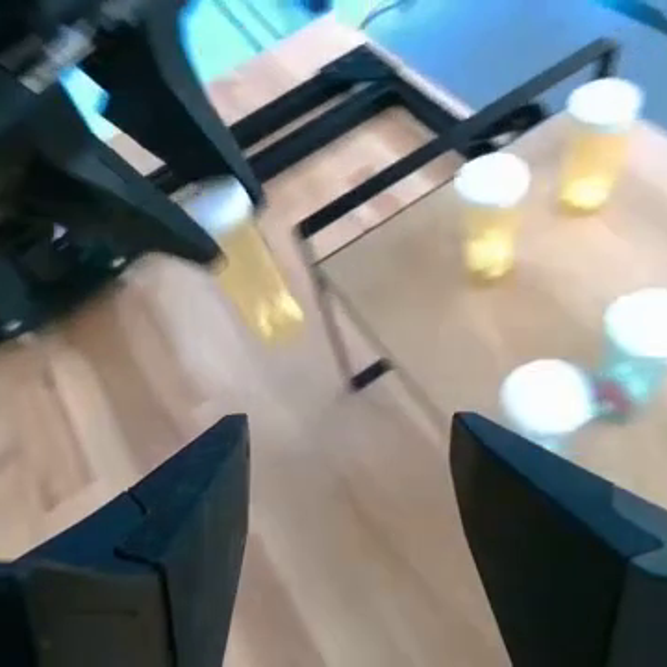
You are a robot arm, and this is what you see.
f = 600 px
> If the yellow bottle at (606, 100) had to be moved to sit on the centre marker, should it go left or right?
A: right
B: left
B
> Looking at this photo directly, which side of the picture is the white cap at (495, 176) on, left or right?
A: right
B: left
A
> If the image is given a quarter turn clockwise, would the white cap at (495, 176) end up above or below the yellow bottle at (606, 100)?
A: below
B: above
B
